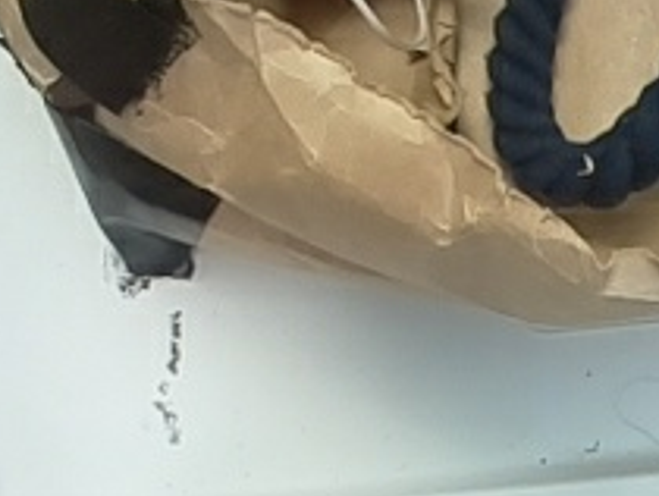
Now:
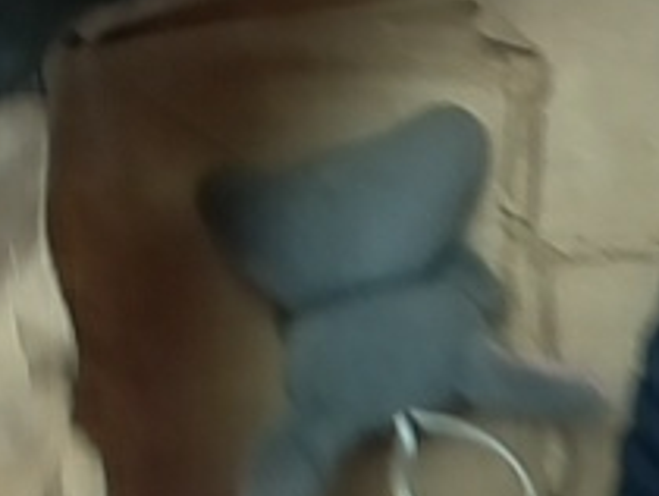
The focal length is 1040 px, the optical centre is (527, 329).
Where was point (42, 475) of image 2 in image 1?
out of view
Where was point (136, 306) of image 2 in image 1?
out of view
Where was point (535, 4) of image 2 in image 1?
out of view
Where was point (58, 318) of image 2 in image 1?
out of view
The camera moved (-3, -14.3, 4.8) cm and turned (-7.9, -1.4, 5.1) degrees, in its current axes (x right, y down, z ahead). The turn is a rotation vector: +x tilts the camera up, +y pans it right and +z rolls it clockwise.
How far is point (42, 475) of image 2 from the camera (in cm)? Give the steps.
Same point in image 1: out of view, so can't triangulate
Depth: about 12.5 cm
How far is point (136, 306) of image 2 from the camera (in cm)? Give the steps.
Same point in image 1: out of view, so can't triangulate
Depth: about 22.1 cm
